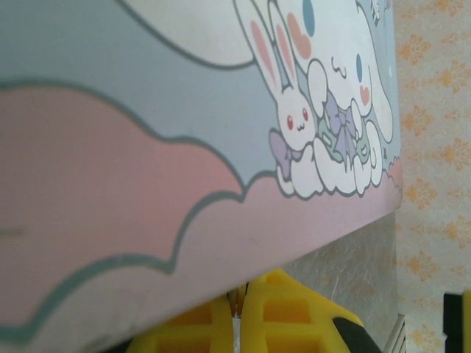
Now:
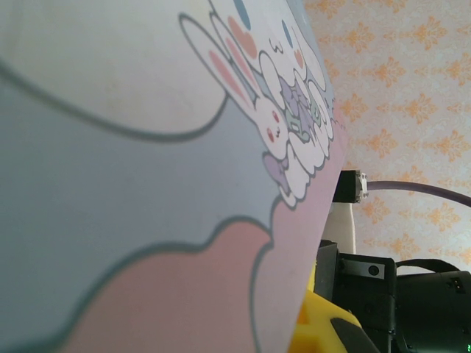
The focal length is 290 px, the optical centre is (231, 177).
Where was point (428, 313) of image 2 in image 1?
out of view
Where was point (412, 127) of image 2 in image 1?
out of view
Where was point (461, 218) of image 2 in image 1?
out of view
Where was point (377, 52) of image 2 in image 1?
out of view
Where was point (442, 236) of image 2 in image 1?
out of view
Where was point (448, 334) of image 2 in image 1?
out of view
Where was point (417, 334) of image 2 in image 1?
out of view
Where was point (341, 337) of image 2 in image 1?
on the gripper
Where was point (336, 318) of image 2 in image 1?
on the gripper
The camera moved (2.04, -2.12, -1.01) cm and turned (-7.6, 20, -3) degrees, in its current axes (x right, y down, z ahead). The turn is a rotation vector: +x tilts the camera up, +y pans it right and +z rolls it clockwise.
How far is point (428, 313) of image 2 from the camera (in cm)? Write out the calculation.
Same point in image 1: out of view, so can't triangulate
Estimated depth ≈ 19.8 cm
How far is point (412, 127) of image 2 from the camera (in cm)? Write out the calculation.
Same point in image 1: out of view, so can't triangulate
Estimated depth ≈ 57.2 cm
